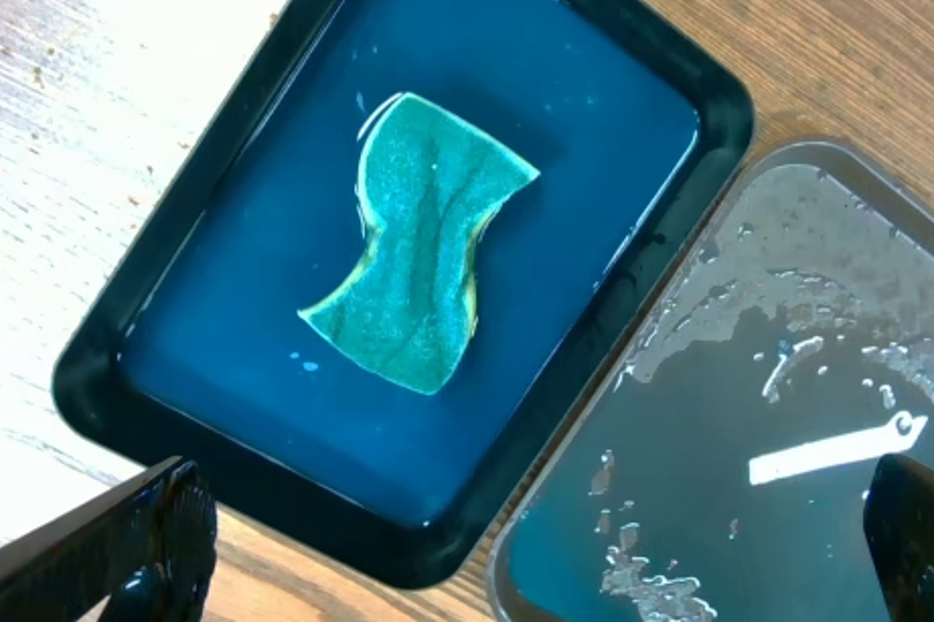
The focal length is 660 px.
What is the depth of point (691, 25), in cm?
31.3
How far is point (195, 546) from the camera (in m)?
0.092
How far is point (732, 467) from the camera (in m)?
0.353
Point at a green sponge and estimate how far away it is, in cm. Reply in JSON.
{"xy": [422, 240], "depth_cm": 27.4}
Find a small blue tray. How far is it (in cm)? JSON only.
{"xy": [157, 398], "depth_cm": 29.3}
